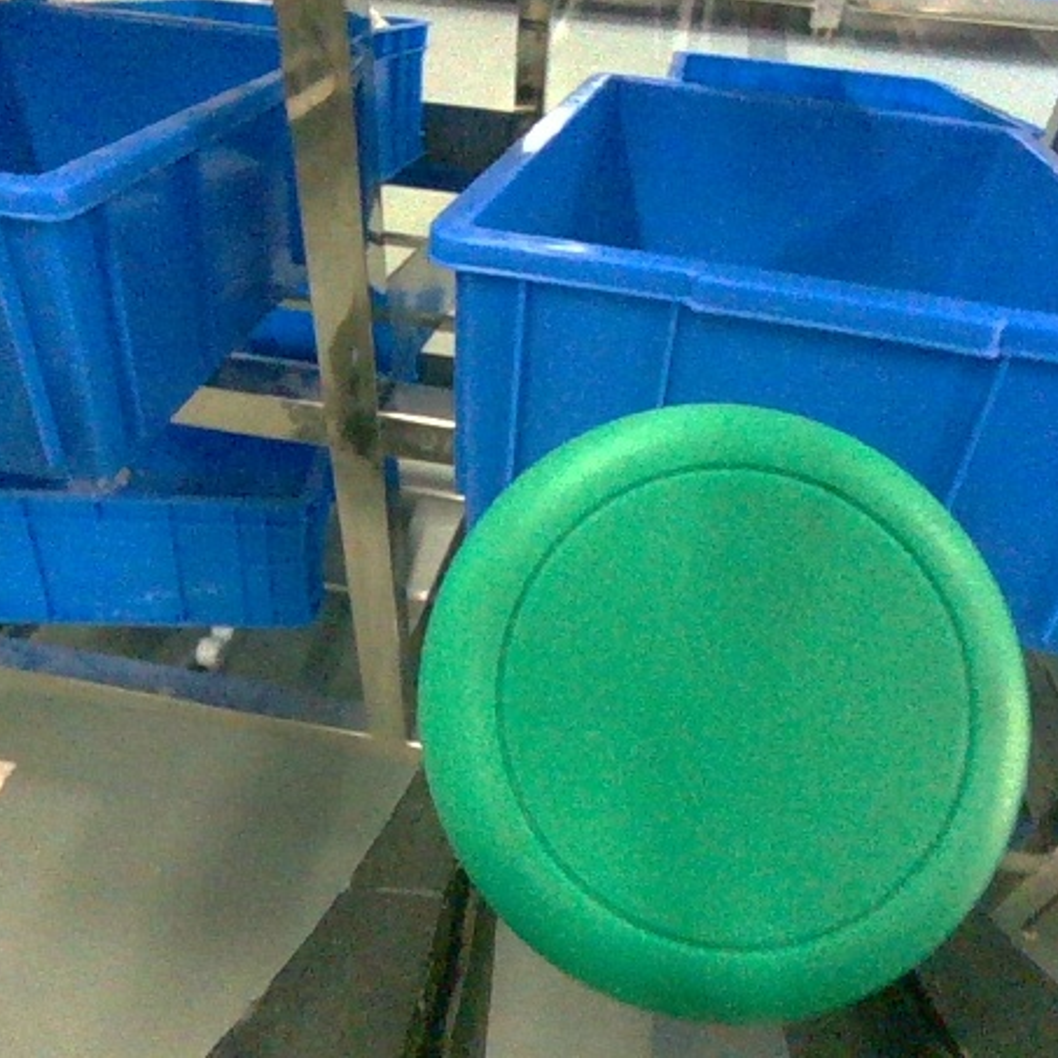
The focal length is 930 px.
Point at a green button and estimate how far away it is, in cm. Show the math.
Pixel: (722, 697)
Edge pixels: (421, 713), (1026, 713)
Apparent span = 1026 - 421 = 605 px
True span ~ 4.2 cm
Distance from the camera = focal length * true span / apparent span = 930 * 4.2 / 605 = 6.5 cm
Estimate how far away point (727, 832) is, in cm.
6.5
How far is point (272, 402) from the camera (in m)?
0.630
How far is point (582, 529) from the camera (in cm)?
6.4
